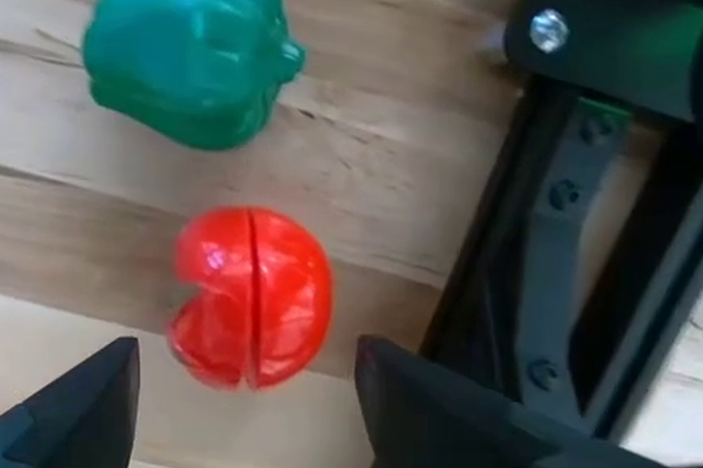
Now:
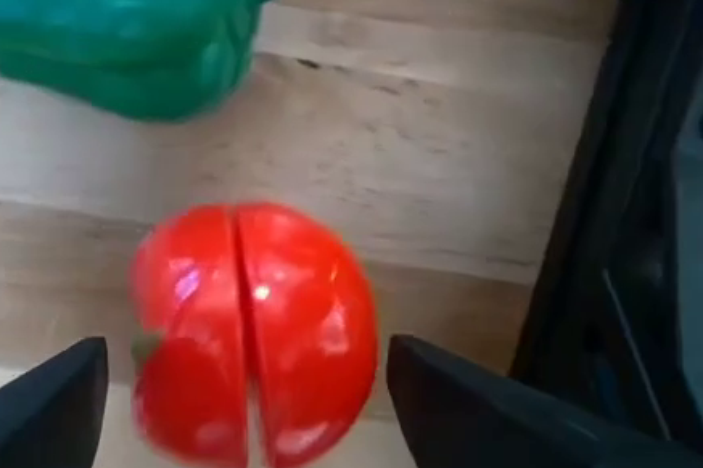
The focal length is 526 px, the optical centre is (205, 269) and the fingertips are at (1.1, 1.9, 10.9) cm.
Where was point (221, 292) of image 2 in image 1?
[236, 268]
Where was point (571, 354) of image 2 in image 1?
[459, 338]
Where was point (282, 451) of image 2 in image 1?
[263, 373]
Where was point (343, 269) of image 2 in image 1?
[316, 261]
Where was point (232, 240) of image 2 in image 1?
[249, 235]
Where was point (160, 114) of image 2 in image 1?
[206, 146]
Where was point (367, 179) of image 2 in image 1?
[339, 201]
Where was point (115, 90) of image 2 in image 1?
[179, 127]
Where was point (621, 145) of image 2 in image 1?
[506, 201]
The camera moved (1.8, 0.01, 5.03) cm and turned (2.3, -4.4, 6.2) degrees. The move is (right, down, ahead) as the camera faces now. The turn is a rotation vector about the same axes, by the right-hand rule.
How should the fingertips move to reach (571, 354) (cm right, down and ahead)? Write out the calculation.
Match in image 1: (459, 338)
Lens distortion: small
With the camera's turn undone = (459, 338) rotated by (-2.3, 4.4, -6.2) degrees = (520, 331)
Shift in x = 520 - 571 = -51 px
Pixels from centre = 520 - 205 = 315 px
Depth = (focal length · move right - pixels from centre · move ahead) / shift = (526 · 1.8 - 315 · 5.03) / (-51) = (946.8 - 1584.45) / (-51) = -637.65 / (-51) = 12.5 cm
Right of the camera ≈ 8.9 cm
Down from the camera ≈ 2.0 cm
Offset = (right, down, depth) - fingertips = (8.9, 2.0, 12.5) - (1.1, 1.9, 10.9) = (7.8, 0.1, 1.6) cm
If I closed now, would that point be between the fingertips? no
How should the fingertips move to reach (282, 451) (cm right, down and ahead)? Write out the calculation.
Match in image 1: (263, 373)
Lens distortion: small
With the camera's turn undone = (263, 373) rotated by (-2.3, 4.4, -6.2) degrees = (317, 387)
Shift in y = 387 - 451 = -64 px
Pixels from centre = 387 - 269 = 118 px
Depth = (focal length · move down - pixels from centre · move ahead) / shift = (526 · 0.01 - 118 · 5.03) / (-64) = (5.26 - 593.54) / (-64) = -588.28 / (-64) = 9.2 cm
Right of the camera = (x - centre x) · depth / focal length = (282 - 205) · 9.2 / 526 = 1.3 cm
Down from the camera = (y - centre y) · depth / focal length = (451 - 269) · 9.2 / 526 = 3.2 cm
Offset = (right, down, depth) - fingertips = (1.3, 3.2, 9.2) - (1.1, 1.9, 10.9) = (0.2, 1.3, -1.7) cm
If I closed now, would that point be between the fingertips? yes
